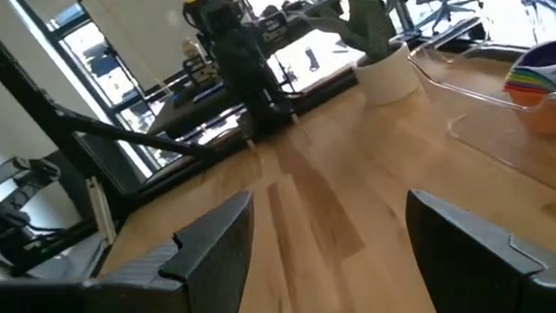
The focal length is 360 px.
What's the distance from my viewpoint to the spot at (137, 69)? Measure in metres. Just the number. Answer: 3.257
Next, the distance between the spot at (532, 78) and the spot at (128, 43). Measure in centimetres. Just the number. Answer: 337.9
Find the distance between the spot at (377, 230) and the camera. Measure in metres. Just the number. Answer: 0.358
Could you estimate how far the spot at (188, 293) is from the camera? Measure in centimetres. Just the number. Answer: 5.9
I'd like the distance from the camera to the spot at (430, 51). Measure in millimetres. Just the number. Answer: 687
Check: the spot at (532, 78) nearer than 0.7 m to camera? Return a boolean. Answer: True
